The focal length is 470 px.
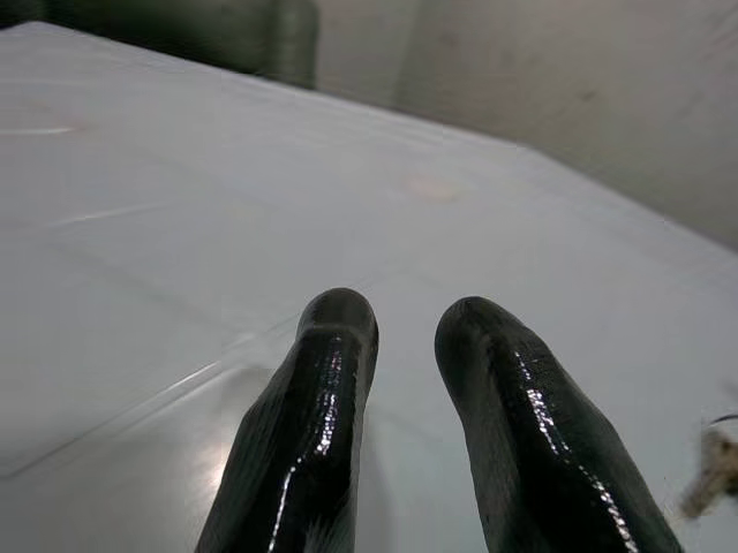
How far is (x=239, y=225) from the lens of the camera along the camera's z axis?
259 mm

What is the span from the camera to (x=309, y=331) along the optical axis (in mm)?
77

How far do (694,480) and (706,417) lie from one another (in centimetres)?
5.6

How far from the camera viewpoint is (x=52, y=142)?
0.29 meters

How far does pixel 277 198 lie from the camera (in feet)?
1.01

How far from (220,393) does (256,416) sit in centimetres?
9.6

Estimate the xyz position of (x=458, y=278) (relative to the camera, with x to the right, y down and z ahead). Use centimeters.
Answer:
(5.0, 0.3, 28.2)

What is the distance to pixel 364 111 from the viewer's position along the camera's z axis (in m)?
0.75

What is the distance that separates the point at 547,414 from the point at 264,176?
30.9 cm

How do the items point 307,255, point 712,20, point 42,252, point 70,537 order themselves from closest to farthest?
1. point 70,537
2. point 42,252
3. point 307,255
4. point 712,20

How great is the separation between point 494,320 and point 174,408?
0.348 ft

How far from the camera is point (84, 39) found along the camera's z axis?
1.885ft

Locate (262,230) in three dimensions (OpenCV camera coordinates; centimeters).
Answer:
(-6.3, -2.4, 26.1)

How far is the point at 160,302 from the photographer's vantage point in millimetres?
182

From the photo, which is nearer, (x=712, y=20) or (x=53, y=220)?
(x=53, y=220)

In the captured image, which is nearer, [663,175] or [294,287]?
[294,287]

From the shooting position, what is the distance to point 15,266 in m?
0.18

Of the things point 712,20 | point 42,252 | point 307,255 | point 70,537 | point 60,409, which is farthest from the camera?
point 712,20

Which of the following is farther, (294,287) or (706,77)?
(706,77)

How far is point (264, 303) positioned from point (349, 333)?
0.13m

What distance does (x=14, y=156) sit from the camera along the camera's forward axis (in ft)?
0.84

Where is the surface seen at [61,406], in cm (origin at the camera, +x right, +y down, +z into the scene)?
(-8.9, 3.8, 13.0)

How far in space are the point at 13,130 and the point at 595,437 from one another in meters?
0.36
